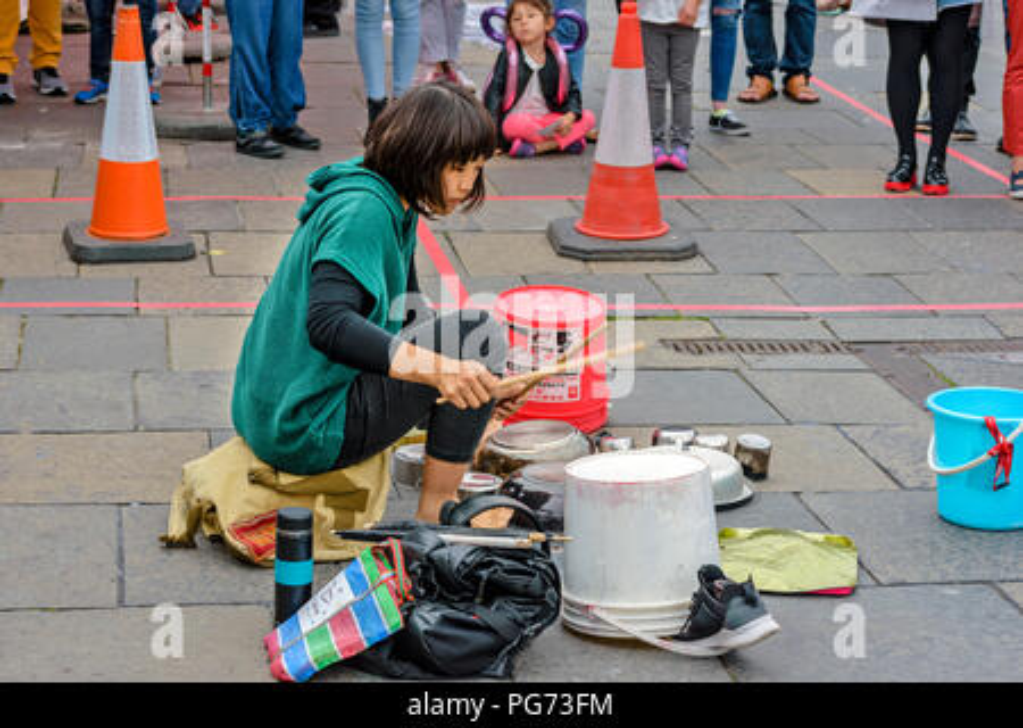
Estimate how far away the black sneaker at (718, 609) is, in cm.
349.4
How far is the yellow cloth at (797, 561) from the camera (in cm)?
402.0
